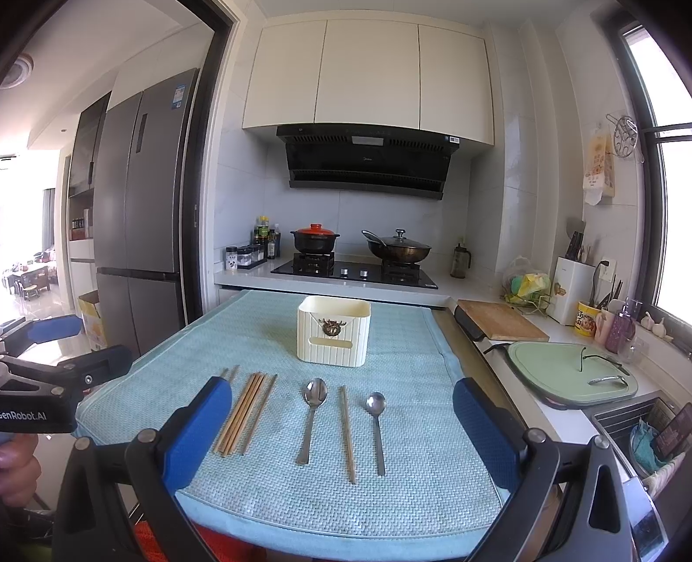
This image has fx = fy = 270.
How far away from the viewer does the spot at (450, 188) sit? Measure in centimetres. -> about 146.1 cm
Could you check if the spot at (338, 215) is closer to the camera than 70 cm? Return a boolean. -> false
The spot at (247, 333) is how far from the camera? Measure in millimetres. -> about 708 mm
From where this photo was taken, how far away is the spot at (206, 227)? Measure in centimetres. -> about 100.5 cm
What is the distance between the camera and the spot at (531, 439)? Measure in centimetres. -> about 6.0 cm
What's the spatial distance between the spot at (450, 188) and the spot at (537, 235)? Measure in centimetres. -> about 64.7 cm
